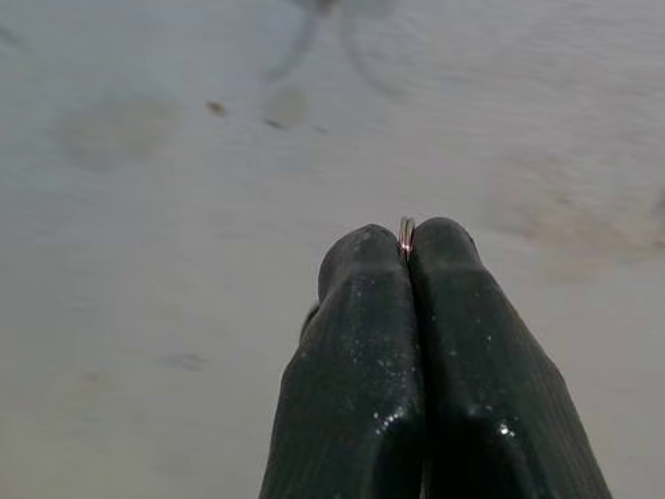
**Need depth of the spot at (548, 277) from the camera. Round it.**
Somewhere near 34 cm.

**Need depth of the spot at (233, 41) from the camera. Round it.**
Somewhere near 30 cm.

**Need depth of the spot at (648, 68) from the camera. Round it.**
Somewhere near 28 cm.

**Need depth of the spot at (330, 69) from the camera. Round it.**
Somewhere near 30 cm.

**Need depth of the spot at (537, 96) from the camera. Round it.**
Somewhere near 30 cm.

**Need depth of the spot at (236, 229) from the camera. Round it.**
Somewhere near 35 cm.

